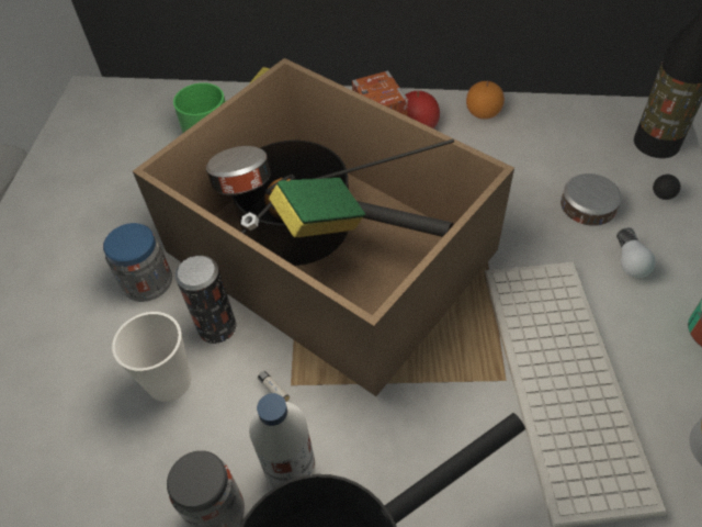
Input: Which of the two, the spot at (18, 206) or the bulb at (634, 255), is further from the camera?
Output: the spot at (18, 206)
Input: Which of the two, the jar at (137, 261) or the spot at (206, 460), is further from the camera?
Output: the jar at (137, 261)
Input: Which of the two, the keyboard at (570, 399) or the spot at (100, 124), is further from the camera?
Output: the spot at (100, 124)
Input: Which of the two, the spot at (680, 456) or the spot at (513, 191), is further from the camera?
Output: the spot at (513, 191)
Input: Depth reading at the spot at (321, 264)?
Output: 39.2 in
